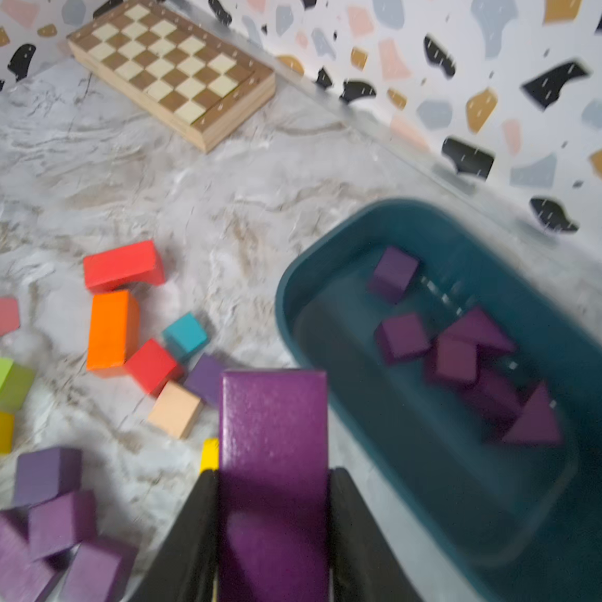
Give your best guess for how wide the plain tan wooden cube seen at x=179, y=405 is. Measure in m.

0.032 m

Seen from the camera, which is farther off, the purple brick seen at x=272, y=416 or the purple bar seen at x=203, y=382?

the purple bar

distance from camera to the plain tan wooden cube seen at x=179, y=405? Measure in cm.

26.0 cm

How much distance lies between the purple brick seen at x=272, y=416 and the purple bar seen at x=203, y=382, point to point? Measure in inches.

7.7 in

